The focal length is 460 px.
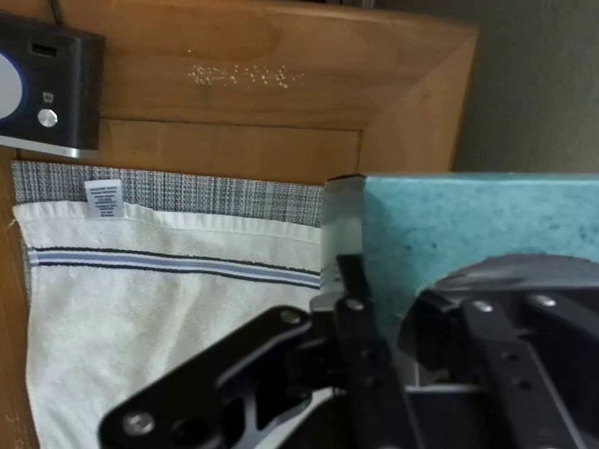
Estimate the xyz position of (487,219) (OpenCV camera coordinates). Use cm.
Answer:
(5.7, -0.2, 14.2)

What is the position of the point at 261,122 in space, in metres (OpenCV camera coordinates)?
(-0.029, -0.077, 0.344)

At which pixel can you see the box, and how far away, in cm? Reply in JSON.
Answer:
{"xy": [528, 217], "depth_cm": 14.3}

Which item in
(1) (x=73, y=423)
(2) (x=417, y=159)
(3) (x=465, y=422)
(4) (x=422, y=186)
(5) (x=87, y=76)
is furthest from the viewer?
(1) (x=73, y=423)

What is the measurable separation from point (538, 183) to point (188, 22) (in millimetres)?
256

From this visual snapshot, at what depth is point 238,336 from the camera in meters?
0.110

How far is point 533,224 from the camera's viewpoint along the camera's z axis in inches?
5.62

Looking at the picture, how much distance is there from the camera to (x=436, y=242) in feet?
0.469

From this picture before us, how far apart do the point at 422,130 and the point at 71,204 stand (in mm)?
276

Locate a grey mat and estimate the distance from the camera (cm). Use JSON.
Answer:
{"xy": [205, 193], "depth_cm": 35.6}

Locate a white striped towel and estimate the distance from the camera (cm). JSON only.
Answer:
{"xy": [155, 312], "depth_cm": 38.7}

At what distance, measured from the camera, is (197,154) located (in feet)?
1.132

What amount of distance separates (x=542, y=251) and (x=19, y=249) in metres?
0.360

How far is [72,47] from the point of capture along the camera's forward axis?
0.244m

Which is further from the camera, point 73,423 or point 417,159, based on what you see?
point 73,423

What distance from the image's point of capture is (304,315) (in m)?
0.119

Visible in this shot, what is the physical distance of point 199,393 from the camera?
0.090m

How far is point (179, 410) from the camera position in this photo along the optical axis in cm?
8.6

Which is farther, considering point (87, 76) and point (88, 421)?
point (88, 421)

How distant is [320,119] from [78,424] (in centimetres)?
36.0
